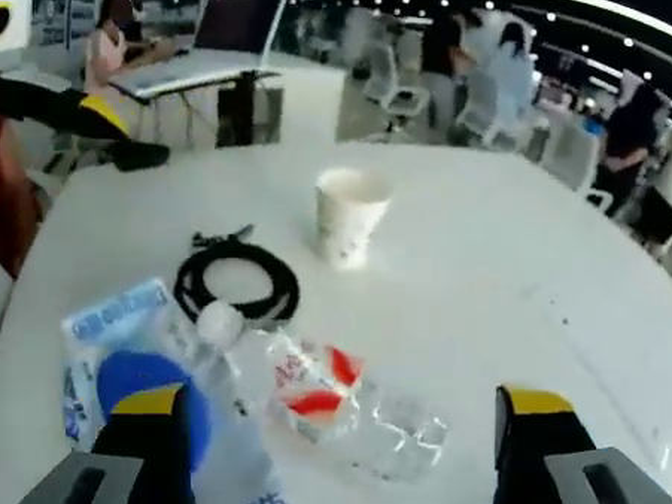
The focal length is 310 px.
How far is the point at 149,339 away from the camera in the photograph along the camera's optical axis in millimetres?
200

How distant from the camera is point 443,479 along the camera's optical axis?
16.0cm

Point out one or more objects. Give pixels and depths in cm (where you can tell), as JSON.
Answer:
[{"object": "paper cup", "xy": [349, 213], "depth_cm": 27.2}, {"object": "clear plastic bottle", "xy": [343, 406]}, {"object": "laptop", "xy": [237, 12], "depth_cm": 50.4}, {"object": "white table", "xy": [602, 333], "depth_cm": 28.2}, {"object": "coiled black cable", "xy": [237, 284]}, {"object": "blue-printed bag", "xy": [118, 348], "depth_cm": 18.8}]

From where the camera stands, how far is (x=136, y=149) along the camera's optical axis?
0.43 metres

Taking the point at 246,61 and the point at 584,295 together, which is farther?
the point at 246,61

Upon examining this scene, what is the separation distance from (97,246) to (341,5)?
4.98 meters

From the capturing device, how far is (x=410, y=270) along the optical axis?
0.33 meters

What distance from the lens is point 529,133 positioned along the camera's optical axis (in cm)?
237.7

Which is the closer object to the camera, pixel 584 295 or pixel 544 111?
pixel 584 295

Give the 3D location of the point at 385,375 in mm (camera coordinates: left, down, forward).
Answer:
(-37, 93, 225)

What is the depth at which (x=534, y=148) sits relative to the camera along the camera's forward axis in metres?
2.31

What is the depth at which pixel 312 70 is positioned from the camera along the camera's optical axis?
1669 mm

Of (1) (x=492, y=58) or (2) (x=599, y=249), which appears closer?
(2) (x=599, y=249)

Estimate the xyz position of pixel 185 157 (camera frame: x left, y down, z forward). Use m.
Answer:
(0.256, -0.161, 0.478)

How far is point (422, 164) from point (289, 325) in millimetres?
467

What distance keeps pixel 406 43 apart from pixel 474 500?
3.71 meters

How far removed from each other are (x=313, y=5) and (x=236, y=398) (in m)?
5.21

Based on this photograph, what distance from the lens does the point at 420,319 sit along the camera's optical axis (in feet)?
0.90
